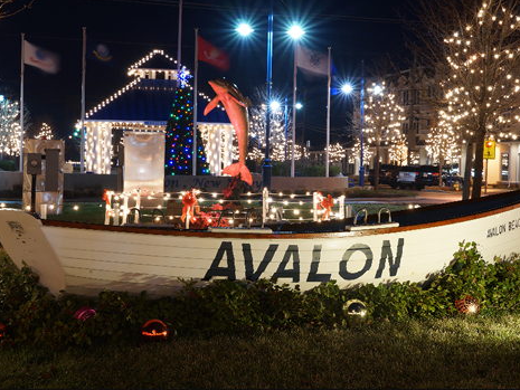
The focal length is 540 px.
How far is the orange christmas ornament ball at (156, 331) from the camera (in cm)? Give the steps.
Edges: (140, 330), (168, 330)
True size ≈ 28.5 cm
Size in pixels = 168 − 140 = 28 px
Distance = focal length × true size / size in pixels = 540 × 28.5 / 28 = 549.6 cm
